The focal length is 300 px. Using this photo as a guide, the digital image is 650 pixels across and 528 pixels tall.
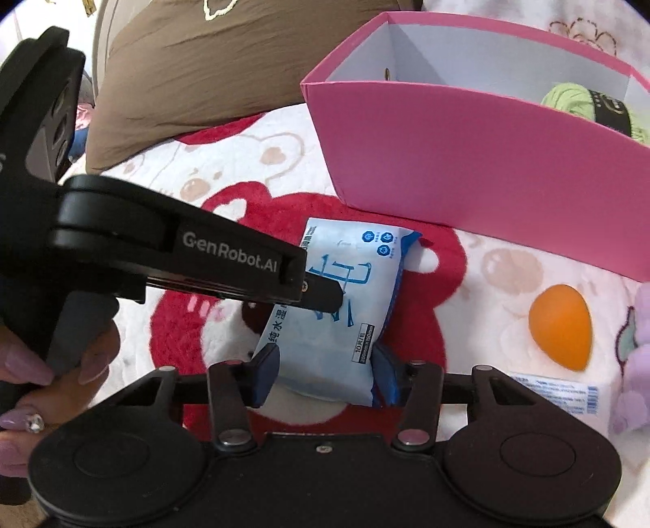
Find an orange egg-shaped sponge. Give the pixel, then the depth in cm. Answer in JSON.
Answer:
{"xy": [560, 329], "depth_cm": 12.8}

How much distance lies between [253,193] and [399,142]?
0.159m

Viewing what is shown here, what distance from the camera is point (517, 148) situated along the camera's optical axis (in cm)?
12.2

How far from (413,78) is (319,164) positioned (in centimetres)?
16.5

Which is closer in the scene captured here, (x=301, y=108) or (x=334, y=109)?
(x=334, y=109)

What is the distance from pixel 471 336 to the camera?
0.163 m

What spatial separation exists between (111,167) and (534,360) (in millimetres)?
649

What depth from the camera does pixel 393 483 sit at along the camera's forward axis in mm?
45

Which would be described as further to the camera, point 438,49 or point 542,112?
point 438,49

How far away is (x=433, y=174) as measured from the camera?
0.168 meters

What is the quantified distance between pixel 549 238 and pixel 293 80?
0.325 metres

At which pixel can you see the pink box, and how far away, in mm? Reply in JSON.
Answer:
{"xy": [487, 162], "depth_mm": 140}

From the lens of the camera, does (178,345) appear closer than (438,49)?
Yes

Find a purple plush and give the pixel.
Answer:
[638,357]

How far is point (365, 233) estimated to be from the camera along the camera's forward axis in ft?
0.606

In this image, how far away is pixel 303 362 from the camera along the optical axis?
0.473 feet

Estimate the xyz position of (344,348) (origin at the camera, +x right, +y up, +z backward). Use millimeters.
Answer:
(10, -32, -141)

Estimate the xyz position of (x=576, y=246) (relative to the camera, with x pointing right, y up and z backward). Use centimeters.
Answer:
(17.5, 2.3, -15.2)

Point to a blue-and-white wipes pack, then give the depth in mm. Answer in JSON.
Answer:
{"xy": [345, 325], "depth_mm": 147}

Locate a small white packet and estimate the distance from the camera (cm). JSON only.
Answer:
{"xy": [560, 392], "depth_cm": 11.5}

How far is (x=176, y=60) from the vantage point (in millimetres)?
318

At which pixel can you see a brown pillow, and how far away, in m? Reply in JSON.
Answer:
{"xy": [223, 61], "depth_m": 0.304}

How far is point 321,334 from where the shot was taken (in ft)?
0.482
